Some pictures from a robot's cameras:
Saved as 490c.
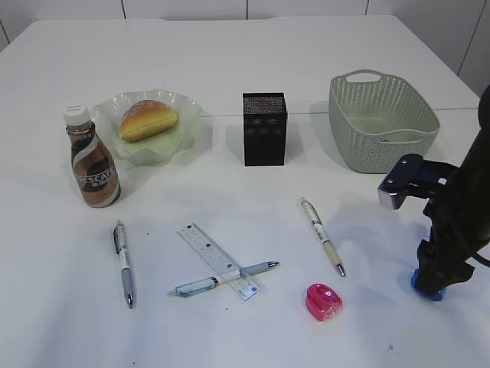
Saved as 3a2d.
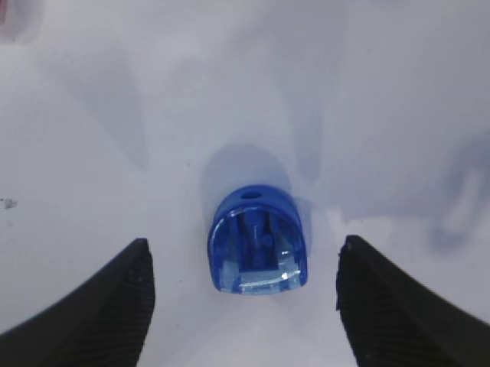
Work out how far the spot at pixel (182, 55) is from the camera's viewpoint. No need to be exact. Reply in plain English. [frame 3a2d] The spot at pixel (182, 55) appears at a camera distance of 134 mm.
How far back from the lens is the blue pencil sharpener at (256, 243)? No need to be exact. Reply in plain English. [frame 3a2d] Relative to the camera, the blue pencil sharpener at (256, 243) sits at a depth of 136 mm.
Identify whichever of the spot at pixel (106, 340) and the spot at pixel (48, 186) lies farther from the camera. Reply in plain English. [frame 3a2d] For the spot at pixel (106, 340) versus the spot at pixel (48, 186), the deeper object is the spot at pixel (48, 186).
